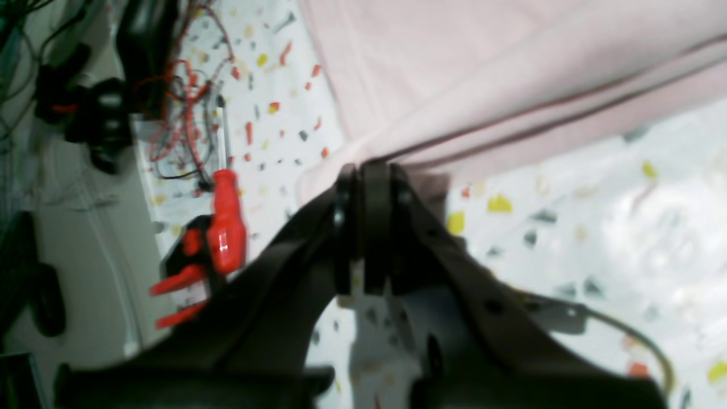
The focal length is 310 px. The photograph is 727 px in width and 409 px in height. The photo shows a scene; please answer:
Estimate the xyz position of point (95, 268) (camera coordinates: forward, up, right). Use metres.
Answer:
(0.435, -0.087, -0.391)

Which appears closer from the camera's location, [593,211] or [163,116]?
[593,211]

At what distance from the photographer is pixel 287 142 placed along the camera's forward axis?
24.3 cm

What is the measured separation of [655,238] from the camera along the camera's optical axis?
0.13 m

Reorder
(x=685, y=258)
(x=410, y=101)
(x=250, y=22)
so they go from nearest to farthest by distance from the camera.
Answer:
(x=685, y=258)
(x=410, y=101)
(x=250, y=22)

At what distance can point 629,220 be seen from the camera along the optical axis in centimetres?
13.4

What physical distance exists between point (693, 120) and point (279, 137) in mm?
240

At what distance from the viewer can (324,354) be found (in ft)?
0.71

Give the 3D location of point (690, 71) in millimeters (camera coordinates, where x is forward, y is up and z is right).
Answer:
(121, 55, 129)

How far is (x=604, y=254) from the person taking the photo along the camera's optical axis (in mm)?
138

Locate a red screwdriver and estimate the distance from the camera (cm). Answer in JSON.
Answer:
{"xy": [225, 216], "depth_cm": 25.2}

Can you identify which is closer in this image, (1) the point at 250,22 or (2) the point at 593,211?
(2) the point at 593,211

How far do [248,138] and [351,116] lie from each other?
107mm

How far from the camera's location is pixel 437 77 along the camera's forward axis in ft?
0.59

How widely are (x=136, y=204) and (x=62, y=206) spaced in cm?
23.6

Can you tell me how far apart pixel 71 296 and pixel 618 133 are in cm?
68.7

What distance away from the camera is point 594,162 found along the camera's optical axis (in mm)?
141

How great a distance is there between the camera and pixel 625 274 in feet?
0.44
